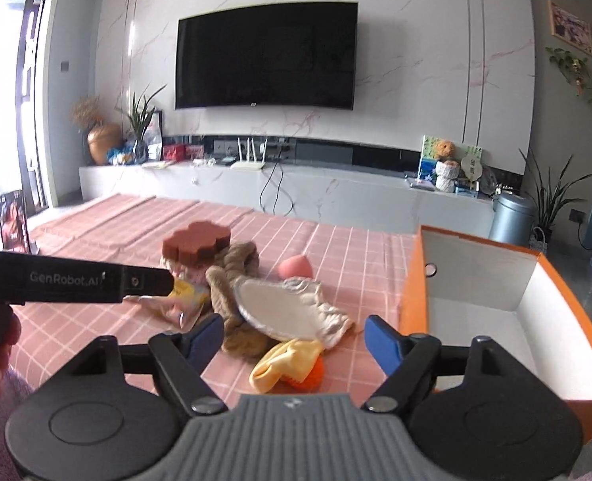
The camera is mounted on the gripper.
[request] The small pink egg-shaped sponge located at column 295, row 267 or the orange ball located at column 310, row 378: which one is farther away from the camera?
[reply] The small pink egg-shaped sponge.
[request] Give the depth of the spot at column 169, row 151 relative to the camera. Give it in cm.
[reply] 200.5 centimetres.
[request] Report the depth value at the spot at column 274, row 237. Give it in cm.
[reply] 61.0 centimetres.
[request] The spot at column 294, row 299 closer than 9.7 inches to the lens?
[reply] No.
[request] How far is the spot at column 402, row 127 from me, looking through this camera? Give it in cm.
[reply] 158.4 centimetres.
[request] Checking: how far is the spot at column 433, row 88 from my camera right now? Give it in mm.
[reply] 1432 millimetres.
